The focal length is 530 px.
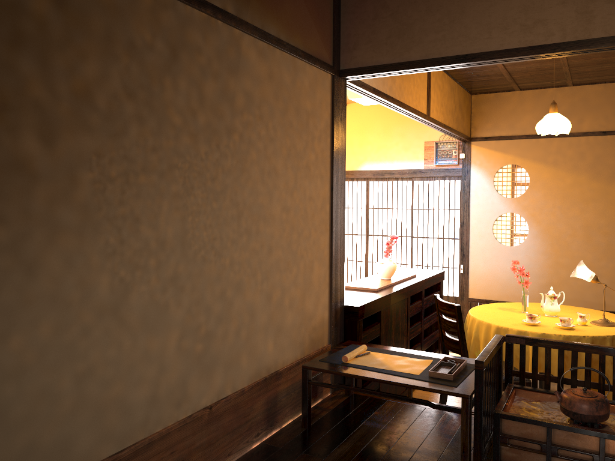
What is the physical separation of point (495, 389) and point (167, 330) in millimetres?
1723

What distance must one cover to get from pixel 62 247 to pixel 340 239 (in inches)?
79.6

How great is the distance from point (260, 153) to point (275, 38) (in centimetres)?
60

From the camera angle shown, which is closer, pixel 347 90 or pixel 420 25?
pixel 420 25

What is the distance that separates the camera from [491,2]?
2.93m

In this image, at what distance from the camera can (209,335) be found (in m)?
2.32

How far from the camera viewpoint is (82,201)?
1.74 metres

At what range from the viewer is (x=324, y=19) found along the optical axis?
127 inches

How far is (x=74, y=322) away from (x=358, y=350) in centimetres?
172

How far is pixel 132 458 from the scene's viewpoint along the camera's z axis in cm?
193

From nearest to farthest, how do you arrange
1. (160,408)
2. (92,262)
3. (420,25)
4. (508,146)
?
1. (92,262)
2. (160,408)
3. (420,25)
4. (508,146)

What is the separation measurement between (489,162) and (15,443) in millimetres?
6156

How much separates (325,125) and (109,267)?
177 centimetres

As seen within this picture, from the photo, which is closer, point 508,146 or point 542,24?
point 542,24

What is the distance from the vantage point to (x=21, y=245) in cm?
156

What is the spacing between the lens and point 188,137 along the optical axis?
7.15 ft

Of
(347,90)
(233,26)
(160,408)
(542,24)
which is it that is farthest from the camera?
(347,90)

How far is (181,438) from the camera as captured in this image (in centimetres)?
216

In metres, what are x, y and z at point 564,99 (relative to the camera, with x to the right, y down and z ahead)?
(3.02, -1.36, 6.26)

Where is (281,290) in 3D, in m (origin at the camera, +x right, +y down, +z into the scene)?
(-0.14, 0.40, 2.84)

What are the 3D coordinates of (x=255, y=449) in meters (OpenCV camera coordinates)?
(-0.25, 1.14, 2.59)

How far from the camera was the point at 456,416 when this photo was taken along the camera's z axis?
9.89 feet
